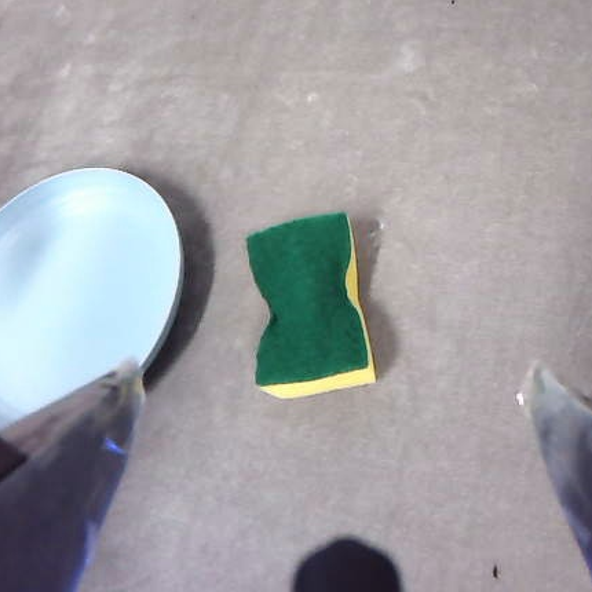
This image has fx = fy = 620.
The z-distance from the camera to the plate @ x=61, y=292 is 45.4 centimetres.
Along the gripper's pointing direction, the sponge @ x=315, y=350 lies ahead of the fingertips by 18.6 centimetres.
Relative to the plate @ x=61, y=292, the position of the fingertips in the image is lower.
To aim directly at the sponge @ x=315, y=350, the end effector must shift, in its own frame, down.
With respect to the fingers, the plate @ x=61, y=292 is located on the left.
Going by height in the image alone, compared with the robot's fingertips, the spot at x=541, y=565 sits lower.
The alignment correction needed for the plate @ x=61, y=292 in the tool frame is 20.0 centimetres to the left and 11.4 centimetres down.
